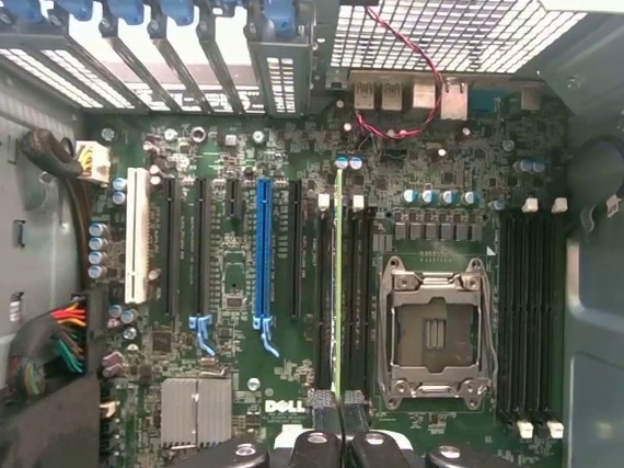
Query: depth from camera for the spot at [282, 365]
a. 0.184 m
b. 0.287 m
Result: b
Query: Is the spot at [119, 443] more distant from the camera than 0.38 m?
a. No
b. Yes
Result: a
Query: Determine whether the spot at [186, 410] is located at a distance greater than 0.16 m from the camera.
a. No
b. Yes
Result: b
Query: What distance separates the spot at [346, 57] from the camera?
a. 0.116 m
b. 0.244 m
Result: b
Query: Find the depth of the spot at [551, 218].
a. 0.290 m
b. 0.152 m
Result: a
